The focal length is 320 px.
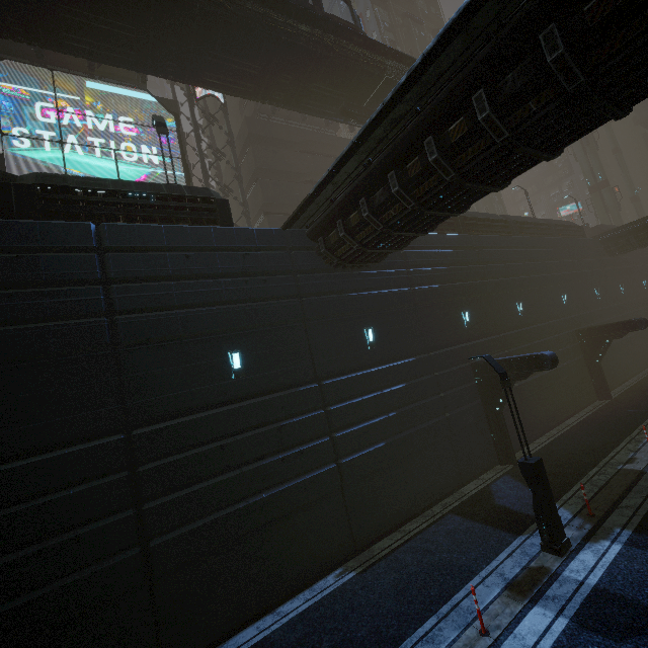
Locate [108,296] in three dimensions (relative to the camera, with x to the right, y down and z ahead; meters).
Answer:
(-6.22, -0.80, 9.37)

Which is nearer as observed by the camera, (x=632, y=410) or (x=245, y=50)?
(x=245, y=50)

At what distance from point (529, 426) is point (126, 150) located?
29.0 m

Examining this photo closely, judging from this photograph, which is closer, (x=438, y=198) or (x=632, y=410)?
(x=438, y=198)

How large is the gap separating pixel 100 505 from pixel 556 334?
25183 millimetres

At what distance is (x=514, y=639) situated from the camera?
22.4 feet

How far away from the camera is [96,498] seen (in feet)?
25.9

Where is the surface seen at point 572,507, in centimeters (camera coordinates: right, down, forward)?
(833, 615, 1085)

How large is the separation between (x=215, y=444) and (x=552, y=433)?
18.0 metres

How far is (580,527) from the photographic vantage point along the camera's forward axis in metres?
9.77

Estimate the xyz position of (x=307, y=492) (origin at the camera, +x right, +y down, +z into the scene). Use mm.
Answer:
(-543, 5484, 10539)

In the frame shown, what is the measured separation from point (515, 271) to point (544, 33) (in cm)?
1698

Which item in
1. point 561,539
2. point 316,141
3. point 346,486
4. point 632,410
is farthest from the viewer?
point 316,141

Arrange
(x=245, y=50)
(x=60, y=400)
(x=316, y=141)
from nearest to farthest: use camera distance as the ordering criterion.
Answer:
(x=60, y=400) → (x=245, y=50) → (x=316, y=141)

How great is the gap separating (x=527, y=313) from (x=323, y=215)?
51.6 ft

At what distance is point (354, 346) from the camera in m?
13.1

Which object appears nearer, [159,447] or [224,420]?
[159,447]

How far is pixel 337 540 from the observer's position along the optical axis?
35.8 ft

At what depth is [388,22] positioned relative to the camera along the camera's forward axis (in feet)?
125

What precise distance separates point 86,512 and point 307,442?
20.1 ft

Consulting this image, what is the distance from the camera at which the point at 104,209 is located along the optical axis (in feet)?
32.6

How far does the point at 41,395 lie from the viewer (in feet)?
26.2

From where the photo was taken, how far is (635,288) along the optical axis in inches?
1236
